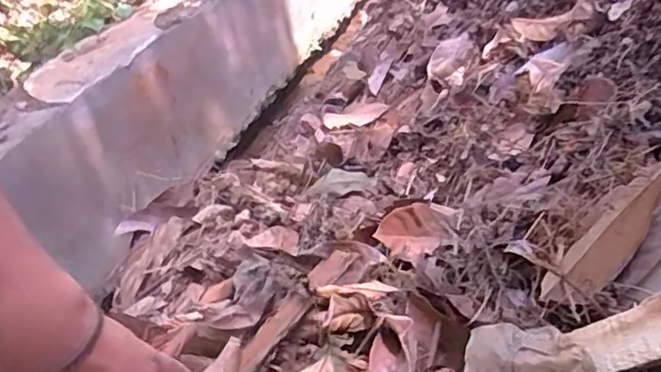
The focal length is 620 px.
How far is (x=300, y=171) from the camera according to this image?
96.0cm

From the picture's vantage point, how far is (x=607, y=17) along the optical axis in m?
0.779

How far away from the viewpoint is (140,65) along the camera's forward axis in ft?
7.849

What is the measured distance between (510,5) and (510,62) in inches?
9.97

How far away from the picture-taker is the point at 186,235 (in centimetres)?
82.0

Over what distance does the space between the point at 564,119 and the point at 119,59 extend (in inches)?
79.81

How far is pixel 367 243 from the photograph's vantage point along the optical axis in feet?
1.976

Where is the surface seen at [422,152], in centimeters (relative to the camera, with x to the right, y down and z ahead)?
(13.8, -5.1, 92.0)

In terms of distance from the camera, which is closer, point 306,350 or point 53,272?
point 53,272

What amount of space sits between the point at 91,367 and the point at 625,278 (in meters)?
0.374

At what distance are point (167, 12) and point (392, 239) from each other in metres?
2.379

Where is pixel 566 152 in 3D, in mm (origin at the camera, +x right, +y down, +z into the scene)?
(259, -36, 668)

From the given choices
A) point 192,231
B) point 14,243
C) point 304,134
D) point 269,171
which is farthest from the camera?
point 304,134

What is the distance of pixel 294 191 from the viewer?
2.997ft

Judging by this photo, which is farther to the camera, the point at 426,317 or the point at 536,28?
the point at 536,28

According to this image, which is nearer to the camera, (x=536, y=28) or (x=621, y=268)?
(x=621, y=268)

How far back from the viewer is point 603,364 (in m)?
0.379

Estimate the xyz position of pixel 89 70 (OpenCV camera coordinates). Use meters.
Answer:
(-0.869, -0.416, 2.287)

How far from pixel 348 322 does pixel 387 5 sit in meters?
1.932

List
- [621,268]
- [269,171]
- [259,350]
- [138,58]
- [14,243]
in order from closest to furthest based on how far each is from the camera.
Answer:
[14,243] → [621,268] → [259,350] → [269,171] → [138,58]

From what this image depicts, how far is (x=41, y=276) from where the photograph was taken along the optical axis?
32.8cm

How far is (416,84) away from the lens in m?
1.203

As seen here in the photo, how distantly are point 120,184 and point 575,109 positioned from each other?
163.0 cm
